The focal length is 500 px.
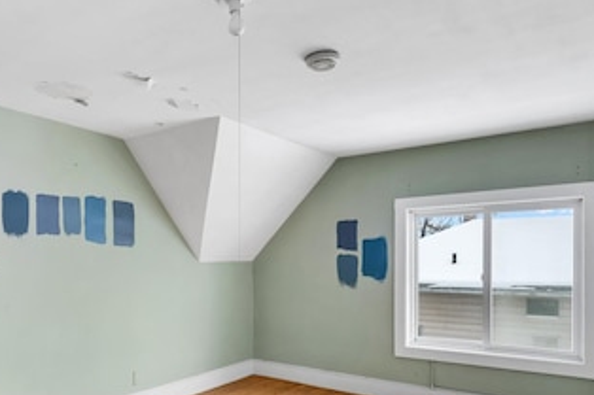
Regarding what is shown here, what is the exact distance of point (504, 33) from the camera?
9.02ft

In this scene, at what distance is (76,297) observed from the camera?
11.5 feet

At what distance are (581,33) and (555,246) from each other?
223cm

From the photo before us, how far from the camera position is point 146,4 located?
2.10 m

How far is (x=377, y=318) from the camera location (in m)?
4.96

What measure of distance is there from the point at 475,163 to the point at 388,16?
267 centimetres

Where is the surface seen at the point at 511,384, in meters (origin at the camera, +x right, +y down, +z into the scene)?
(1.72, 1.59, 4.44)

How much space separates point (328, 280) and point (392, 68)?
2668 mm

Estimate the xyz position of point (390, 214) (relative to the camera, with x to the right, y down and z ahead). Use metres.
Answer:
(0.82, 0.20, 5.04)

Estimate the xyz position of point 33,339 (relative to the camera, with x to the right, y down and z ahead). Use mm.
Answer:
(-1870, 1001, 3126)

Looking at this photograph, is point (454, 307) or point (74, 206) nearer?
point (74, 206)

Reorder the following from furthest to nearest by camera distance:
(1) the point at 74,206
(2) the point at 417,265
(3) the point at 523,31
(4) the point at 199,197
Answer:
(2) the point at 417,265
(4) the point at 199,197
(1) the point at 74,206
(3) the point at 523,31

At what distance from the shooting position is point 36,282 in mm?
3224

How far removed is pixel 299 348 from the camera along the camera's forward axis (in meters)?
5.31

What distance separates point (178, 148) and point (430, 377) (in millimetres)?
3050

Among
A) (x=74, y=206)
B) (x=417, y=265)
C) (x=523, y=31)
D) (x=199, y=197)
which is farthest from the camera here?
(x=417, y=265)

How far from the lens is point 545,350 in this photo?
4476 mm

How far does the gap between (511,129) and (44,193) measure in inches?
146

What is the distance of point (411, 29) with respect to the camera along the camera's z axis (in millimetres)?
2600

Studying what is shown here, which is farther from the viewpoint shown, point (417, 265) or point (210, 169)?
point (417, 265)

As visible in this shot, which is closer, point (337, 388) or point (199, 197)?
point (199, 197)

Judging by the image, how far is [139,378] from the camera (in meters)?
4.01

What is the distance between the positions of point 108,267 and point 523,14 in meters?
3.09
